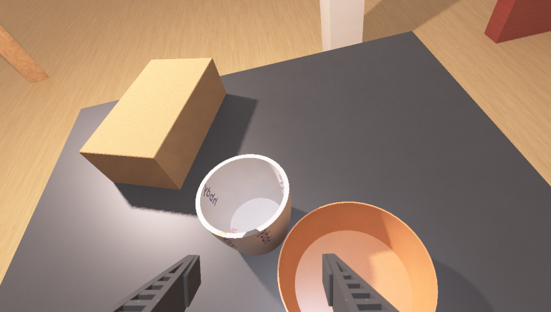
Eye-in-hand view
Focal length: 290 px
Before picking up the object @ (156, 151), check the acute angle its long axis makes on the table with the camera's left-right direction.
77°
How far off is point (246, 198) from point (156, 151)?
11 cm
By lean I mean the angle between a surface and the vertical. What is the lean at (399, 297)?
90°
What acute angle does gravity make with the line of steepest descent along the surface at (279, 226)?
5°
